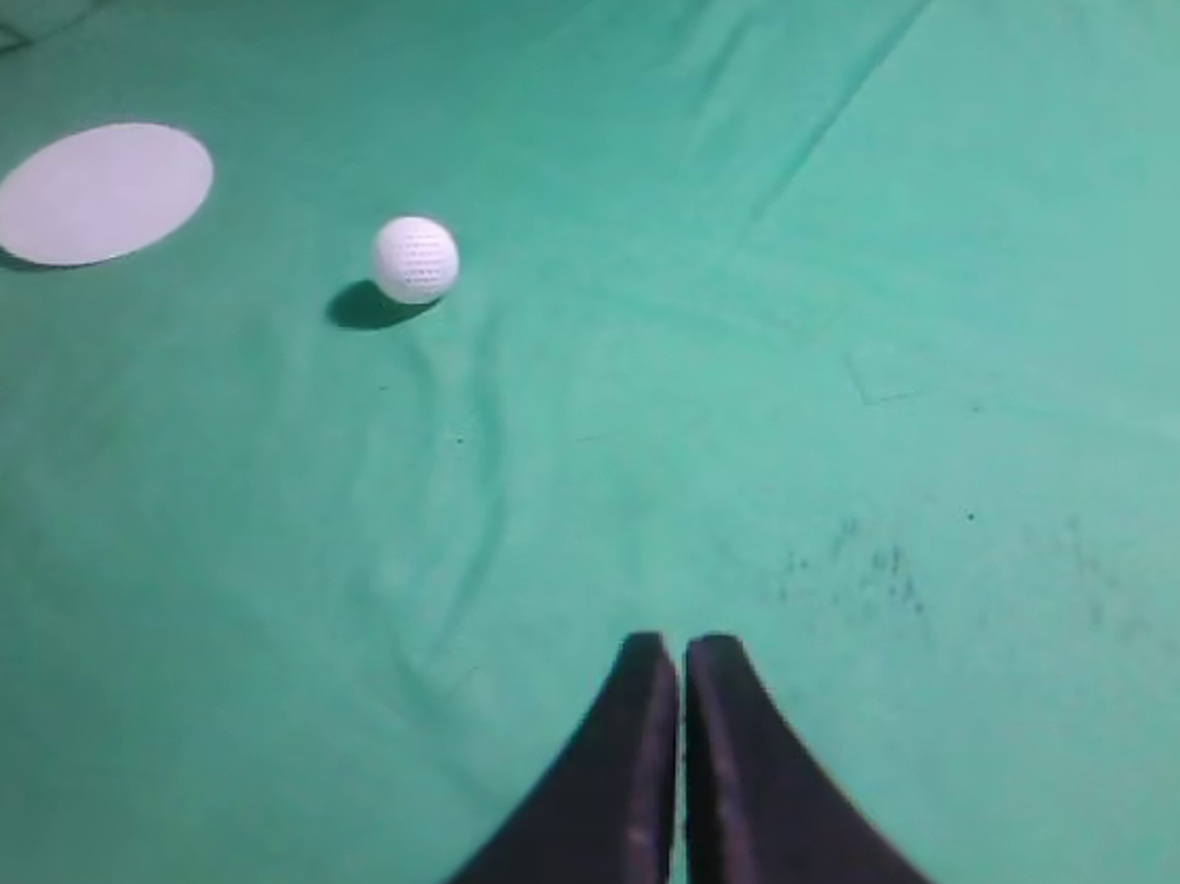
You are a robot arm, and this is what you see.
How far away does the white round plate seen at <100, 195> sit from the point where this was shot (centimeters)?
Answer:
~61.2cm
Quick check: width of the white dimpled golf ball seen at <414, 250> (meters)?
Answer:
~0.039m
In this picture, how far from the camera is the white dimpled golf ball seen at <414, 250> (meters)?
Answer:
~0.477m
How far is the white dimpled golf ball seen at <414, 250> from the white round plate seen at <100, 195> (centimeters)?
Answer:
~26.1cm
